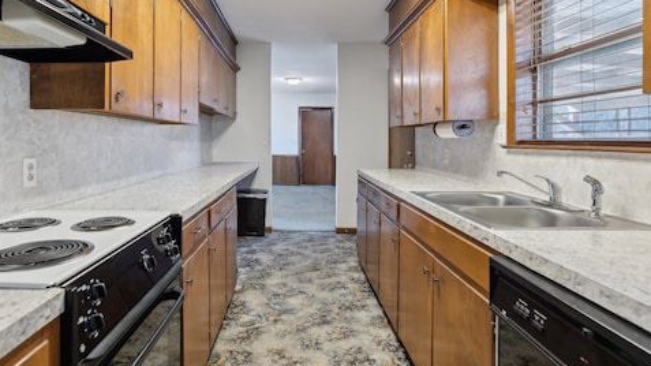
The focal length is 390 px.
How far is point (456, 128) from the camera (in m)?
2.58
